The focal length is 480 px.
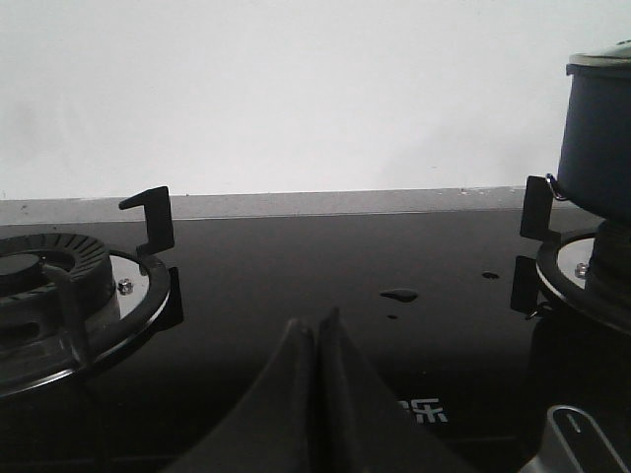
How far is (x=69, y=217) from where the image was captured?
19.32 inches

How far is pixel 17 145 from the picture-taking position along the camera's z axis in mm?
528

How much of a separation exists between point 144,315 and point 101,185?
29.8 cm

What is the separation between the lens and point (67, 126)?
524 mm

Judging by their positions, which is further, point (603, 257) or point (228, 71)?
point (228, 71)

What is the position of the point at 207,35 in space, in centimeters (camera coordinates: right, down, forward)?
(-11.3, -18.5, 50.4)

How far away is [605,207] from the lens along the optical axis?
28.4 cm

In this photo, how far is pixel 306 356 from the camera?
0.092 metres

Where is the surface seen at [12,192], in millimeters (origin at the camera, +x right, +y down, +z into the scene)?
(-340, -25, 546)

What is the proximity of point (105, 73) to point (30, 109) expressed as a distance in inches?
3.61

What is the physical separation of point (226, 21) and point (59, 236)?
0.279 metres

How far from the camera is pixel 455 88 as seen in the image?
540 millimetres

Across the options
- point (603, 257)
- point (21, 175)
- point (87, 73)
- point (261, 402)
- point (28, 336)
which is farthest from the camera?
point (21, 175)

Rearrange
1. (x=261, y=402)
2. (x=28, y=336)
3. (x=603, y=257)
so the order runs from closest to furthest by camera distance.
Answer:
1. (x=261, y=402)
2. (x=28, y=336)
3. (x=603, y=257)

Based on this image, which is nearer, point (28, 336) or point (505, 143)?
point (28, 336)

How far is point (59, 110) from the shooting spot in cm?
51.8

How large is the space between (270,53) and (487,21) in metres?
0.234

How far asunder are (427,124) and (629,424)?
388 millimetres

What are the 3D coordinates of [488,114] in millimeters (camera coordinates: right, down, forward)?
(195, -113, 551)

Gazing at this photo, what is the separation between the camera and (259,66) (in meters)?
0.518

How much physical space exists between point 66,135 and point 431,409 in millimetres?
476

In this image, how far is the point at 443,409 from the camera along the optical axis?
227mm

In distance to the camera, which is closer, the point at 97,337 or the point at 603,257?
the point at 97,337
